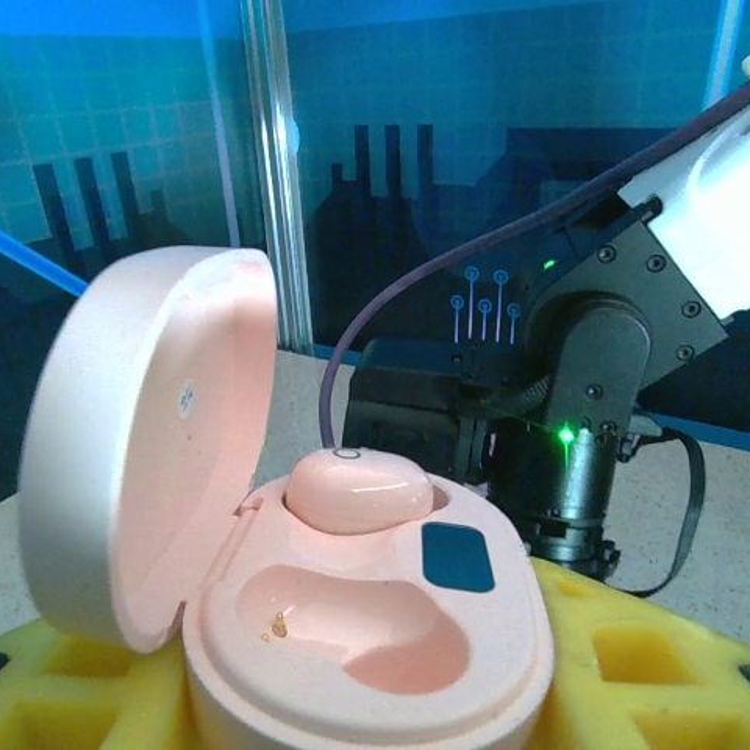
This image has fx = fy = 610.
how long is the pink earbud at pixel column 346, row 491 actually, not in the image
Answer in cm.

Roughly 2.2 centimetres.

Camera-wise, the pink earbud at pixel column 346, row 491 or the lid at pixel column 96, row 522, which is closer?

The lid.

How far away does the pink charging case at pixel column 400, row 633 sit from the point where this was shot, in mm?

Roughly 70 millimetres.

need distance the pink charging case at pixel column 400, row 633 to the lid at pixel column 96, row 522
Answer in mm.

Roughly 37 millimetres.

